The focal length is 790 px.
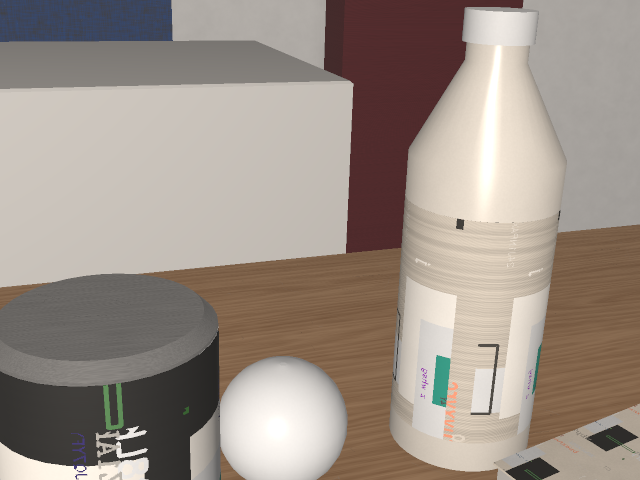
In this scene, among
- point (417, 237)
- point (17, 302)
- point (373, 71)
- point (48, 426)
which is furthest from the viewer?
point (373, 71)

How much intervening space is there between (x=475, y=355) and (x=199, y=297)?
5.89 inches

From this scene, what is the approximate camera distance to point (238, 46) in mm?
1594

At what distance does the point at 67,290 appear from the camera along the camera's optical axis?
0.241 metres

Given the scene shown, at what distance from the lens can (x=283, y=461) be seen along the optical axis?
31.9 cm

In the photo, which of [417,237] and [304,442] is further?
[417,237]

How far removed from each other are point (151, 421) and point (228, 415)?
122 mm

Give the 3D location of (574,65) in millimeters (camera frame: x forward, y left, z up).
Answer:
(2957, -949, 651)

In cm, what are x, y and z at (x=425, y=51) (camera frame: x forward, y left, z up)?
(280.5, -37.3, 66.6)

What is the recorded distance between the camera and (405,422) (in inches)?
14.67

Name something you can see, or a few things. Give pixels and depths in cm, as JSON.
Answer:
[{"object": "ball", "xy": [282, 420], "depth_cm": 31.8}]

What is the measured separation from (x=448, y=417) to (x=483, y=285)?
0.066 metres

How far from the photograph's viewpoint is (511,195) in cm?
31.8

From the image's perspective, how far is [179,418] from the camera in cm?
21.5

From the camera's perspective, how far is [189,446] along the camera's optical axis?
0.726 ft

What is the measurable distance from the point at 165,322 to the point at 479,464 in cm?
19.8

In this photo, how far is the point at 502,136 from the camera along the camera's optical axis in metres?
0.317

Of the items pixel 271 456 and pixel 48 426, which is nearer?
pixel 48 426
